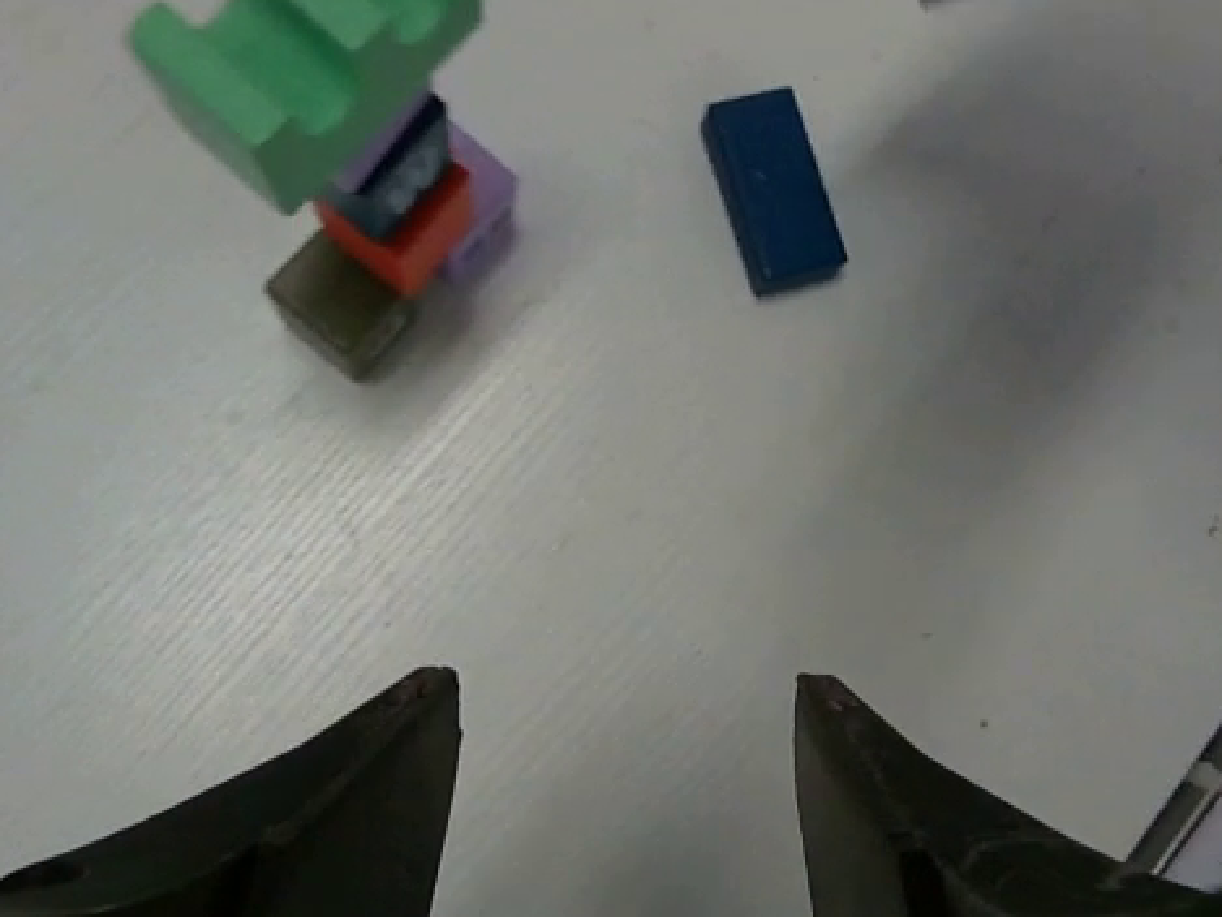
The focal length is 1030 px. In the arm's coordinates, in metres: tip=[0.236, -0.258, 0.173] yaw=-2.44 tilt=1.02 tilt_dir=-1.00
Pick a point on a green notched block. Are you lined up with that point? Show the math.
Green notched block: pixel (308, 53)
Spot straight below the gripper: (536, 702)
Offset right in the picture ≈ -0.053 m
Offset up in the picture ≈ 0.115 m
Picture right, in the arm's axes = (cos(yaw), sin(yaw)) = (cos(-2.44), sin(-2.44)) = (-0.764, -0.645)
Picture up, in the arm's axes = (-sin(yaw), cos(yaw)) = (0.645, -0.764)
Move = offset right × picture right + offset up × picture up = -0.053 × (-0.764, -0.645) + 0.115 × (0.645, -0.764) = (0.115, -0.054) m
Goal = tip + move = (0.236, -0.258) + (0.115, -0.054) = (0.351, -0.312) m
Distance to move = √(0.115² + (-0.054)²) = 0.127 m
Lined up (within 0.02 m)? 0.127 ≥ 0.02, so no
